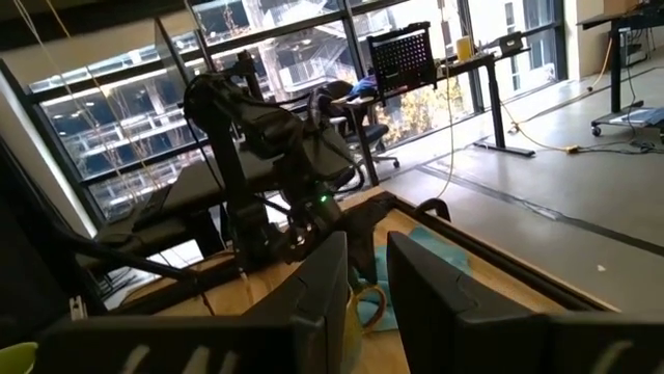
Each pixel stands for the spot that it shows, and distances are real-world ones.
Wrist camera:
Going straight from point (172,27) to point (37,143) covers 1.67 metres.
Along the camera's viewing axis, point (642,17) is 2.68 metres out.
Judging by eye, point (55,60) is 3.11 metres from the camera.
